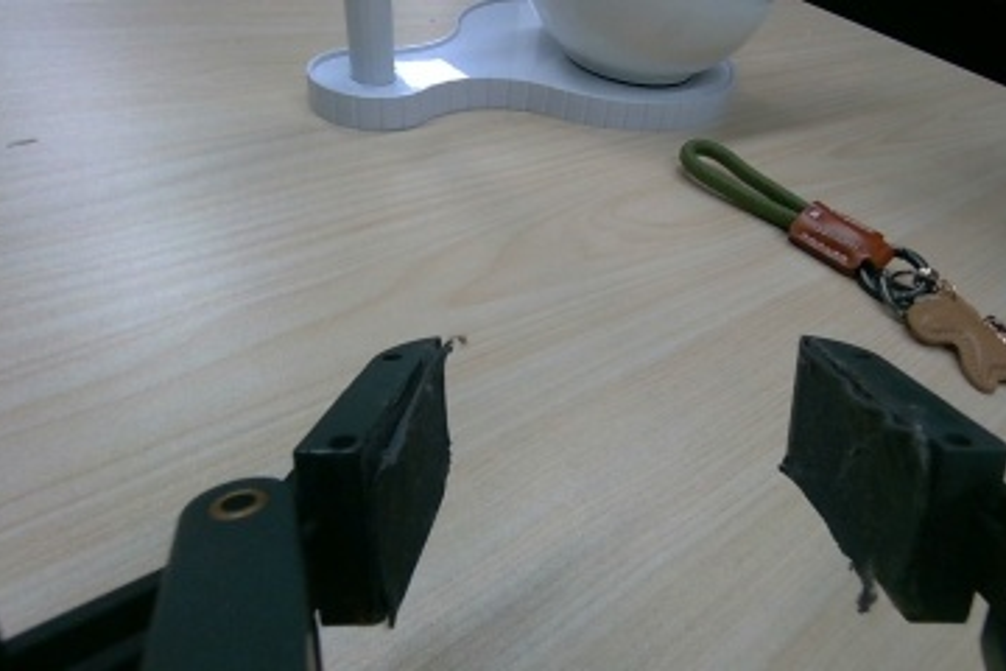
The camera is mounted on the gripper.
Input: If the box drawn around the orange leather tag @ (825, 230) is expanded until it covers the tan animal charm too, which vertical edge of the box stays where it was, the left or right one?
Output: left
Input: Between the orange leather tag @ (825, 230) and the tan animal charm, which has the smaller pixel column number, counting from the image's left edge: the orange leather tag @ (825, 230) or the tan animal charm?
Output: the orange leather tag
